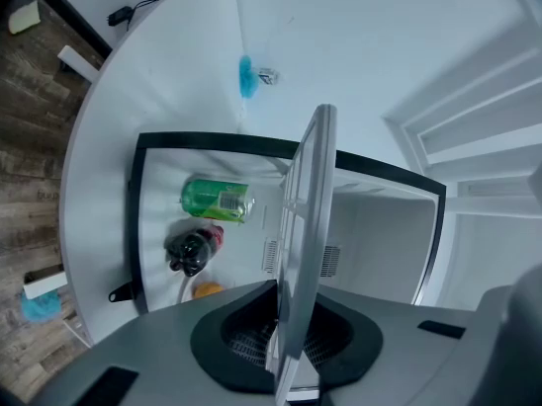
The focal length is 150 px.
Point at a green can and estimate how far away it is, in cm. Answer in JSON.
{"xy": [214, 198], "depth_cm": 20.8}
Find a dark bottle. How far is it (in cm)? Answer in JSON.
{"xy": [193, 246], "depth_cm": 18.3}
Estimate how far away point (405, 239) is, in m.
0.217
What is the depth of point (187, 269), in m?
0.177
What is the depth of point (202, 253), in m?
0.190
